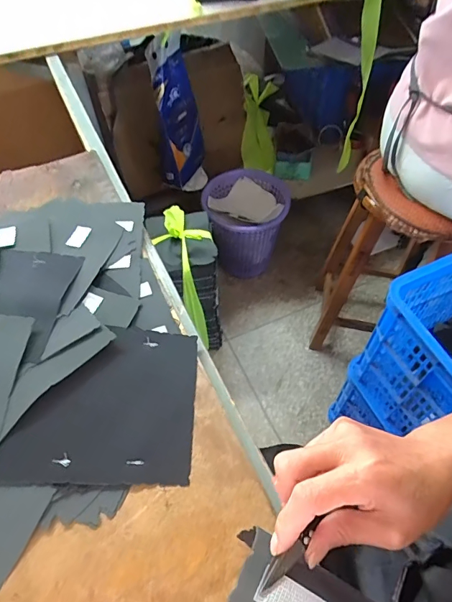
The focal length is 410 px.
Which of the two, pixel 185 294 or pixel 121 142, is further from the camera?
pixel 121 142

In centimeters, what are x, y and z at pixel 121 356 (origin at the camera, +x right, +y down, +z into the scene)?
(-11.2, 6.0, 43.8)

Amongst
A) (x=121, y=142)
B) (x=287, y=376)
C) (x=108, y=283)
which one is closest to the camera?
(x=108, y=283)

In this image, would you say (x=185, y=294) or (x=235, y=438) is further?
(x=185, y=294)

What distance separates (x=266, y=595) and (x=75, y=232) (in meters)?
0.50

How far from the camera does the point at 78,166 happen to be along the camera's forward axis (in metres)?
0.68

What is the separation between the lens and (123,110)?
1.49m

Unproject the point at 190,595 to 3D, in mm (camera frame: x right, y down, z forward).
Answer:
(-30, 247, 330)

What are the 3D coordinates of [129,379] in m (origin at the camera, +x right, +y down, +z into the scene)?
(-0.101, 0.083, 0.427)

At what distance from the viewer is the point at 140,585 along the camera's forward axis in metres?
0.33

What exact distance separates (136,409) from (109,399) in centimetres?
2.8

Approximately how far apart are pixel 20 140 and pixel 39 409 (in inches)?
38.30

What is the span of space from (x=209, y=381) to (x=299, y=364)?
0.92 m

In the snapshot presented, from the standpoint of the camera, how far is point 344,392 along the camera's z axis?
102.8 centimetres

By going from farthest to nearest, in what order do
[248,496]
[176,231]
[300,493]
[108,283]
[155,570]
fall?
[176,231] > [108,283] > [248,496] > [155,570] > [300,493]

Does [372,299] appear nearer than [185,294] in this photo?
No

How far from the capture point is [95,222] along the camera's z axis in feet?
1.94

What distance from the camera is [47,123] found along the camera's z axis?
111.0 centimetres

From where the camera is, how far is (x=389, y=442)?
0.804 feet

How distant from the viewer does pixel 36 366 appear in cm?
41.4

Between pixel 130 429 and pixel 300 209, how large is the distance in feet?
4.23

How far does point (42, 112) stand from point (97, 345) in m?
0.90

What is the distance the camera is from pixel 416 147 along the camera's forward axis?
786 millimetres
